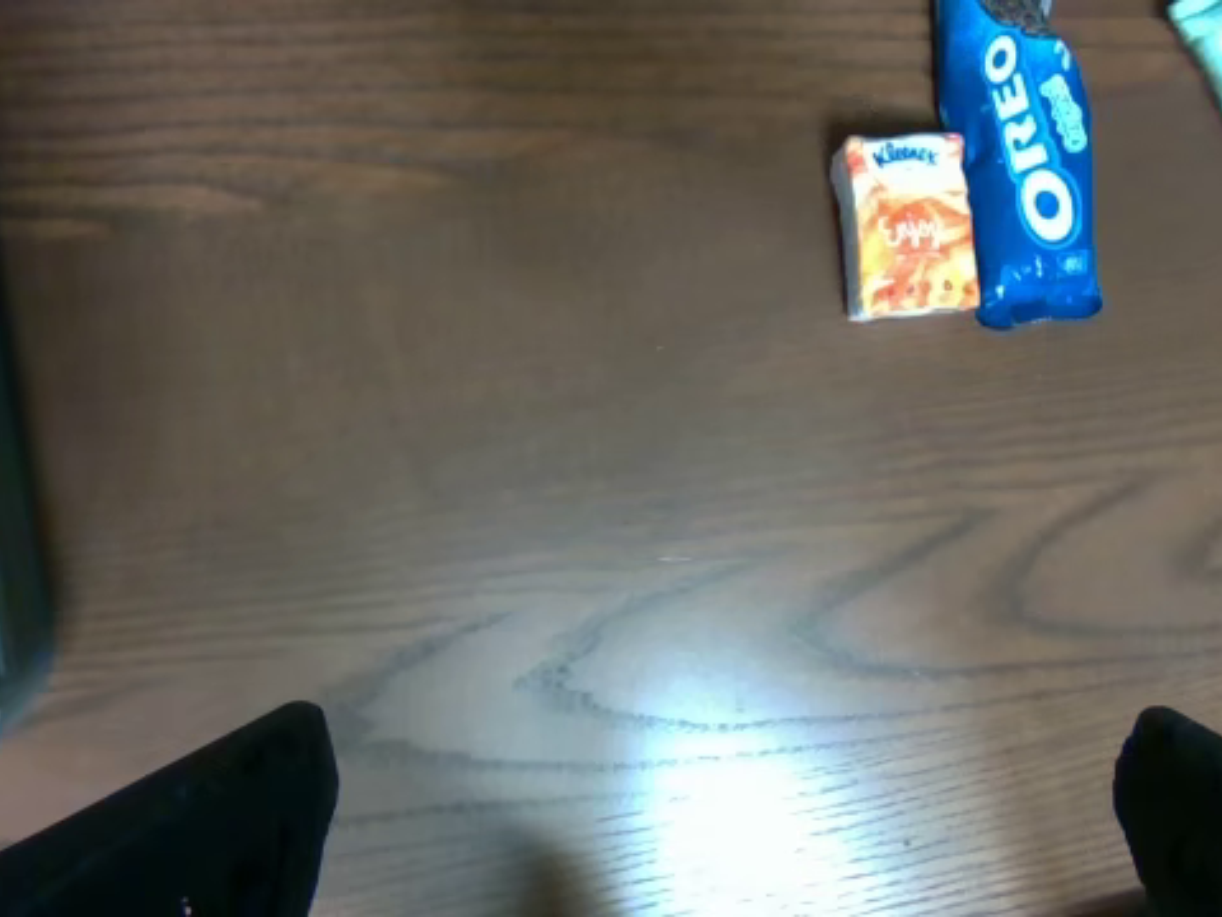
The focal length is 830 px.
In order to be centred horizontally, the blue packet at [1011, 92] would have to be shifted to the left.
the location of the orange packet at [899, 174] relative to the blue packet at [1011, 92], in camera left/right, up/down, forward/back: 0.046 meters to the left, 0.034 meters down and 0.001 meters forward
